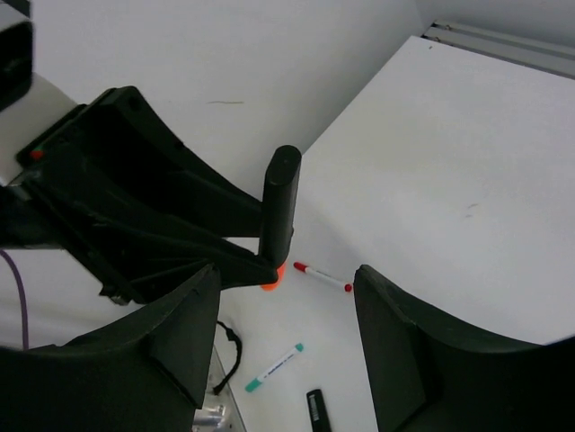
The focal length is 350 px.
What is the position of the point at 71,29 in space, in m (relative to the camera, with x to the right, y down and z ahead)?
(-0.336, -0.288, 0.527)

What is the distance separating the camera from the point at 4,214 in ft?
0.64

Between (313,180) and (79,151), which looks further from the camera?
(313,180)

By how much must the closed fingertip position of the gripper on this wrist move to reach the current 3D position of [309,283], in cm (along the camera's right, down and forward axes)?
(2.9, 8.5, 44.5)

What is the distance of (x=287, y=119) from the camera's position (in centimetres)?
78.3

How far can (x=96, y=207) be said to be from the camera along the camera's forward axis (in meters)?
0.16

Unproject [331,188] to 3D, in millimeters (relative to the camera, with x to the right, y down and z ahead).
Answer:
(69, -59, 657)

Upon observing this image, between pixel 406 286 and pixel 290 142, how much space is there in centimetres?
45.7

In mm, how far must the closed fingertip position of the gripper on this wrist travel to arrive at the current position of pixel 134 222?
77

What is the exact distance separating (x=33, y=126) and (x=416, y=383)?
0.638 feet

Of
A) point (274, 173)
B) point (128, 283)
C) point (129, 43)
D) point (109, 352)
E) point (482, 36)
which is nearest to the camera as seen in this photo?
point (109, 352)

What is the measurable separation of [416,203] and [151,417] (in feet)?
1.70

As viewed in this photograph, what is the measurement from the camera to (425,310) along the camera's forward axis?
9.3cm

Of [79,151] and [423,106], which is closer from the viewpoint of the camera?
[79,151]

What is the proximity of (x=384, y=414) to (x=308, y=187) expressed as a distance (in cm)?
60.1

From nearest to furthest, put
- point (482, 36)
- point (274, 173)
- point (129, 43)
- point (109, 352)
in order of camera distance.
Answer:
1. point (109, 352)
2. point (274, 173)
3. point (129, 43)
4. point (482, 36)

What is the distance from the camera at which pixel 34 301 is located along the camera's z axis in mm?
765

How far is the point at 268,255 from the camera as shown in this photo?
0.602 ft

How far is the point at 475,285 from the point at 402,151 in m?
0.26

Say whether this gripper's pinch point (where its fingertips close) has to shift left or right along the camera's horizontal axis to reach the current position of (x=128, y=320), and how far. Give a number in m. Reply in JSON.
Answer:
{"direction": "left", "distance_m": 0.039}

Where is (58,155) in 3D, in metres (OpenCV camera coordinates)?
(-0.101, -0.028, 0.151)

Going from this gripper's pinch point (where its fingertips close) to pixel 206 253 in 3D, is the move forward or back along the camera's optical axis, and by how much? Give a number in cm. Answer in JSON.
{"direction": "forward", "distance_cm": 3.1}

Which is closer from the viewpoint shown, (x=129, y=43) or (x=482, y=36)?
(x=129, y=43)

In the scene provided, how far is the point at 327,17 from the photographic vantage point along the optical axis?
0.69 meters

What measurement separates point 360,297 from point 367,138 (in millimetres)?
562

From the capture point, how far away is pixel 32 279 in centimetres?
73.6

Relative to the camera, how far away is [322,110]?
2.659ft
